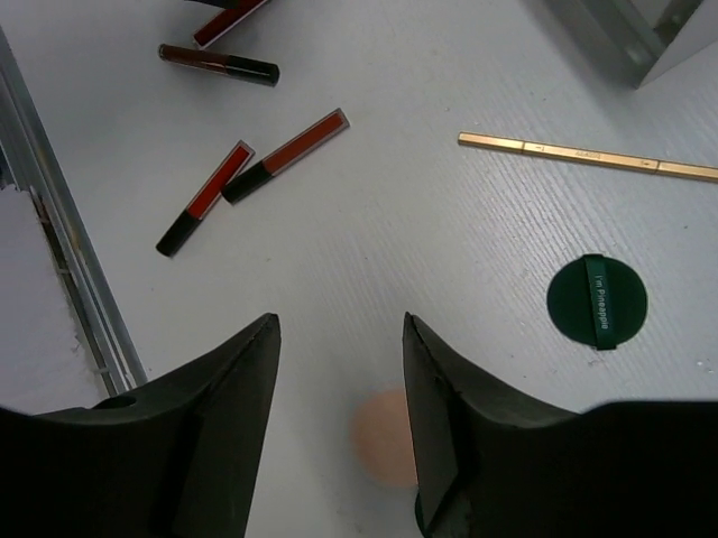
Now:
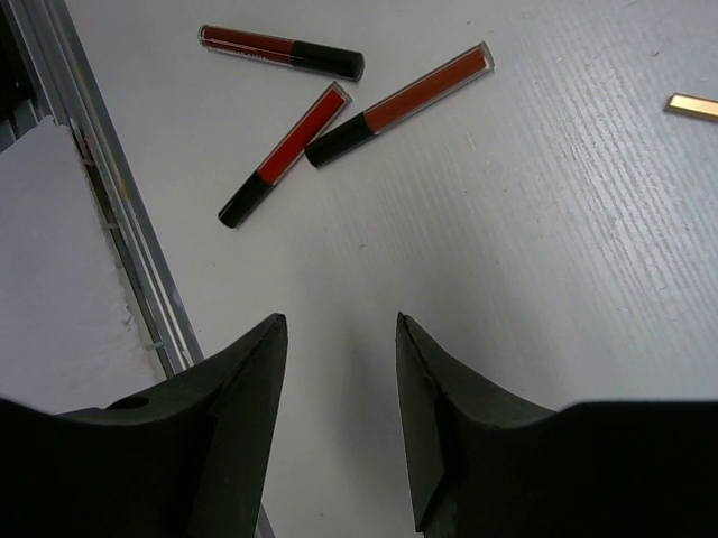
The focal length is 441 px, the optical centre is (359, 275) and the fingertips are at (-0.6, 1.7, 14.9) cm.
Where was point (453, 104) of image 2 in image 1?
[325, 150]
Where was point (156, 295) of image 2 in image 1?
[103, 327]
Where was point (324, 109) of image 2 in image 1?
[235, 160]
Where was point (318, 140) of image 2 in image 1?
[231, 183]
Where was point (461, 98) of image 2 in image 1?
[330, 146]
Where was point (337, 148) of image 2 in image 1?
[245, 187]
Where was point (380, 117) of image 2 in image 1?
[275, 162]
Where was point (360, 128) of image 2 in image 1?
[261, 171]
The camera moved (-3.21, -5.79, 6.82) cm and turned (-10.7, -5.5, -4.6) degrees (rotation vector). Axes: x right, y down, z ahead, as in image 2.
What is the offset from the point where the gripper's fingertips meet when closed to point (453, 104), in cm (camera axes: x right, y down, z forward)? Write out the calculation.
Match in image 1: (325, 150)
Lens distortion: small
With the camera's turn undone = (325, 150) rotated by (10.7, 5.5, 4.6) degrees = (381, 54)
Shift in x = 381 − 453 = -72 px
Pixels from centre = 381 − 359 = 22 px
Depth = (focal length × move right − pixels from centre × move ahead) ÷ shift = (441 × (-3.21) − 22 × 6.82) ÷ (-72) = (-1415.61 − 150.04) ÷ (-72) = -1565.65 ÷ (-72) = 21.7 cm
Right of the camera = (x − centre x) × depth ÷ focal length = (453 − 359) × 21.7 ÷ 441 = 4.6 cm
Down from the camera = (y − centre y) × depth ÷ focal length = (104 − 275) × 21.7 ÷ 441 = -8.4 cm
From the fingertips = (right, down, depth) − fingertips = (4.6, -8.4, 21.7) − (-0.6, 1.7, 14.9) = (5.2, -10.1, 6.8) cm
If I closed now, would that point be between the fingertips? no
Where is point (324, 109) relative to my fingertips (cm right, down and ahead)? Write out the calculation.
Match in image 1: (235, 160)
Lens distortion: small
With the camera's turn undone = (235, 160) rotated by (10.7, 5.5, 4.6) degrees = (286, 61)
Shift in y = 61 − 109 = -48 px
Pixels from centre = 61 − 275 = -214 px
Depth = (focal length × move down − pixels from centre × move ahead) ÷ shift = (441 × (-5.79) − (-214) × 6.82) ÷ (-48) = (-2553.39 − (-1459.48)) ÷ (-48) = -1093.91 ÷ (-48) = 22.8 cm
Right of the camera = (x − centre x) × depth ÷ focal length = (324 − 359) × 22.8 ÷ 441 = -1.8 cm
Down from the camera = (y − centre y) × depth ÷ focal length = (109 − 275) × 22.8 ÷ 441 = -8.6 cm
From the fingertips = (right, down, depth) − fingertips = (-1.8, -8.6, 22.8) − (-0.6, 1.7, 14.9) = (-1.2, -10.3, 7.9) cm
If I closed now, would that point be between the fingertips? no
